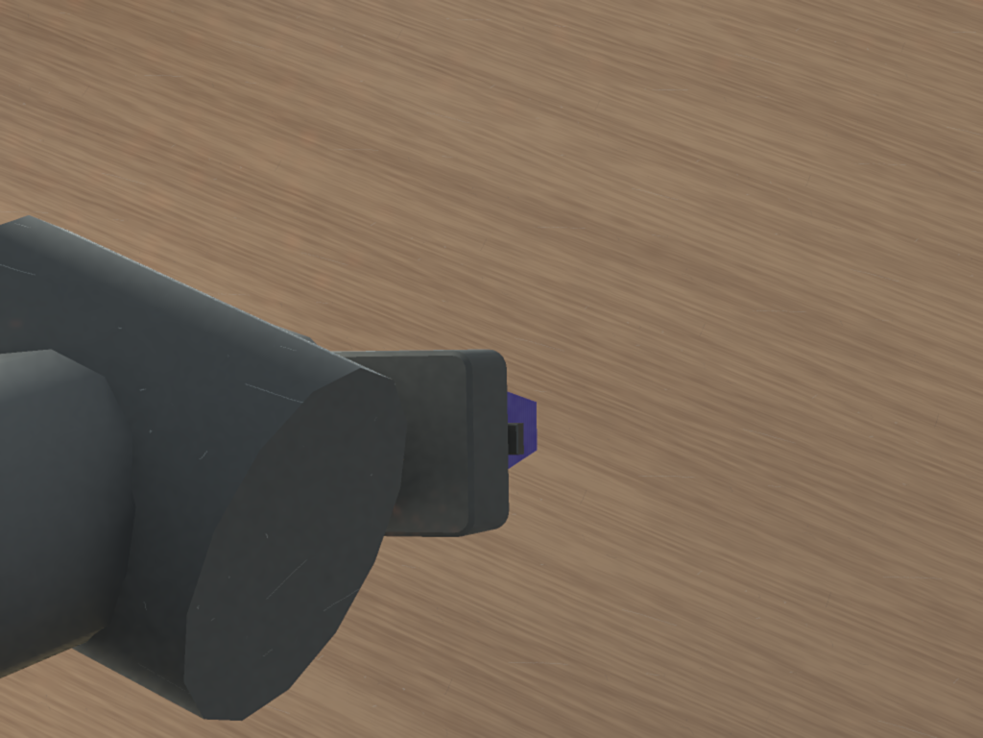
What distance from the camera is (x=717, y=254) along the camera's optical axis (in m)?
2.451

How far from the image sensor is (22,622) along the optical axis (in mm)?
606

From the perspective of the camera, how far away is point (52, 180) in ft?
8.305

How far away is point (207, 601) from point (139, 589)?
17 millimetres

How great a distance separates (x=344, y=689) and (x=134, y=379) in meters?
1.482

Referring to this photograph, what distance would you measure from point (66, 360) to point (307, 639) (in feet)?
0.350

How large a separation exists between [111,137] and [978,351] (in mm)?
879

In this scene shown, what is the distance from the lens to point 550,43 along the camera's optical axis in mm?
2669

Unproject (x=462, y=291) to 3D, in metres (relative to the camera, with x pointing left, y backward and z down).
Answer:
(0.027, -2.420, -0.073)

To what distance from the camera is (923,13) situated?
2698 mm

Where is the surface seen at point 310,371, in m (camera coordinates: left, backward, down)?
(0.046, -0.651, 0.001)

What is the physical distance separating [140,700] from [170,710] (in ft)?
0.090

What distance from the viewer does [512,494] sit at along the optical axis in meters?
2.246

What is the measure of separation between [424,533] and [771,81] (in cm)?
189.2

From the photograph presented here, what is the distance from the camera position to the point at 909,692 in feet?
6.879

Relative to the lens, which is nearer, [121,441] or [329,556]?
[121,441]

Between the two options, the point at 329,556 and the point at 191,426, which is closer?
the point at 191,426

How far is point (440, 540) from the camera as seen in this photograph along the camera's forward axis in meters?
2.211

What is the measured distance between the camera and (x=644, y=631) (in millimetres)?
2142

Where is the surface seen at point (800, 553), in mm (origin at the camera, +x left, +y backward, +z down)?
(-263, -2198, 158)
